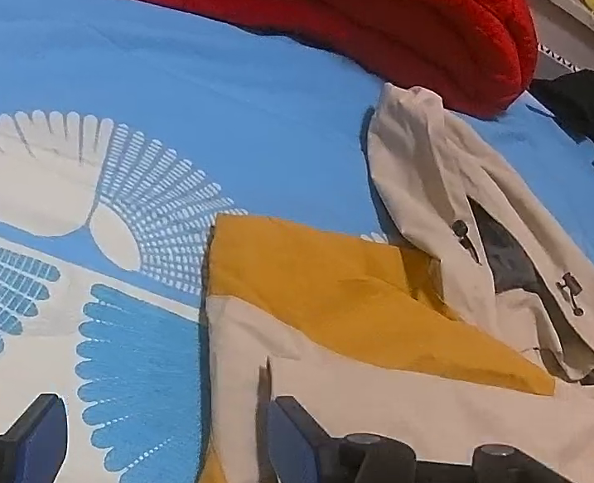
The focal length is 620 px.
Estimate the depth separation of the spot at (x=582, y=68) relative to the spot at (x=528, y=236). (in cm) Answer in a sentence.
I'd say 71.0 cm.
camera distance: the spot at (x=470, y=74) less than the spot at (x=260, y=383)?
no
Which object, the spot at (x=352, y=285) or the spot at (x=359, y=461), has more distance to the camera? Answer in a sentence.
The spot at (x=352, y=285) is deeper.
